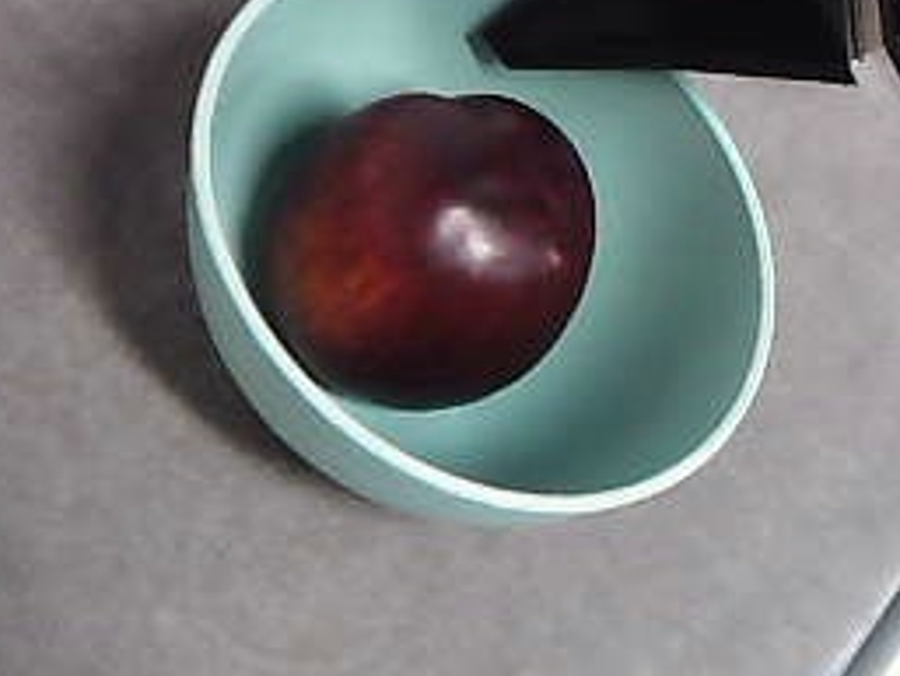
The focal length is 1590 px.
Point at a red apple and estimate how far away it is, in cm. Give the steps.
Location: (432, 243)
Opposite edges: (264, 252), (593, 252)
Span in the image = 593 − 264 = 329 px
True span ≈ 6.4 cm
Depth = focal length × true span / span in the image = 1590 × 6.4 / 329 = 30.9 cm
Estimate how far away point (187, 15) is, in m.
0.347
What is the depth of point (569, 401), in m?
0.341
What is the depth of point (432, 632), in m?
0.327
